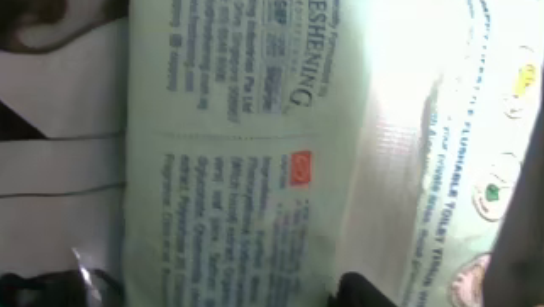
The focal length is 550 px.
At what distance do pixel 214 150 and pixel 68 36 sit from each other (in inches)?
1.08

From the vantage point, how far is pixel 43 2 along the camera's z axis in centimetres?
7.5

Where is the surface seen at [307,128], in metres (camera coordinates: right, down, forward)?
(0.005, -0.004, 0.085)

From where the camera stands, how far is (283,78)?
8.2 centimetres

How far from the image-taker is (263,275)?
0.286 feet

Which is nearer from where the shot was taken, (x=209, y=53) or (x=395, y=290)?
(x=209, y=53)

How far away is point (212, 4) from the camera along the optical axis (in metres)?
0.077

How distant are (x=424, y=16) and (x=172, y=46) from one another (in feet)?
0.135

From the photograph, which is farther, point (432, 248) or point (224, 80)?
point (432, 248)

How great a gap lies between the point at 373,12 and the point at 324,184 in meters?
0.028

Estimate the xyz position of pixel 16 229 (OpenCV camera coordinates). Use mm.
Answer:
(-38, 12, 80)

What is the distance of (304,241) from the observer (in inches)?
3.51

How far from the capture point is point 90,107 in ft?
0.270

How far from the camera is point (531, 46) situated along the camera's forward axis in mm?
100

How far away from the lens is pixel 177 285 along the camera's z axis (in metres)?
0.083

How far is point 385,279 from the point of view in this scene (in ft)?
0.330

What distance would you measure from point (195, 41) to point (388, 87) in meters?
0.033

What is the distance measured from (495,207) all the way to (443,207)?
0.012 metres

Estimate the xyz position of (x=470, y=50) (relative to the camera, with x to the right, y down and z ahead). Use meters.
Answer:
(0.032, -0.017, 0.094)

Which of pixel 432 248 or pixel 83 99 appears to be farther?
pixel 432 248
